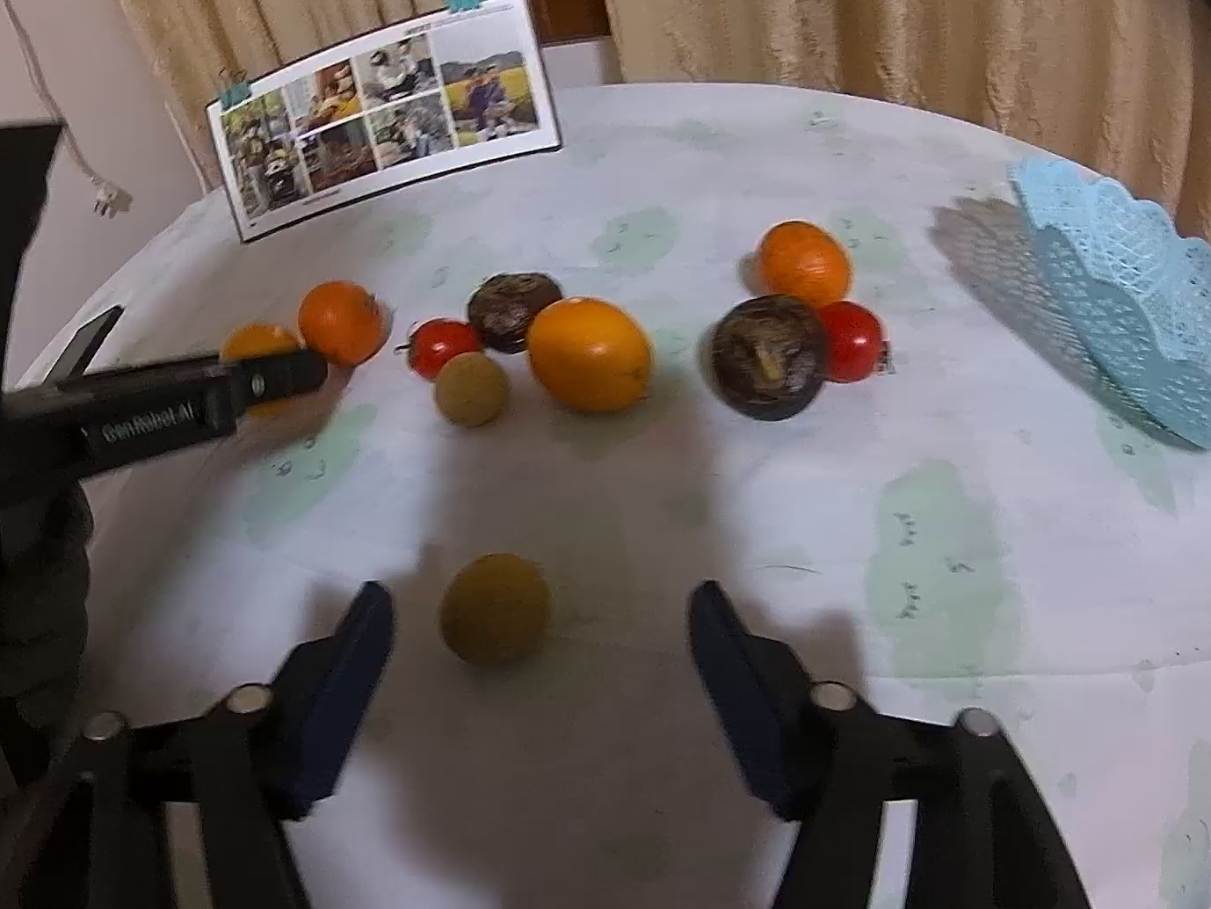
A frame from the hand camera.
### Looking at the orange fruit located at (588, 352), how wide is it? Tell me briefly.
Close to 1.5 inches.

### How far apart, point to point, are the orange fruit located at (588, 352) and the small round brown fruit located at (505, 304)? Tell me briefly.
My estimate is 2.2 inches.

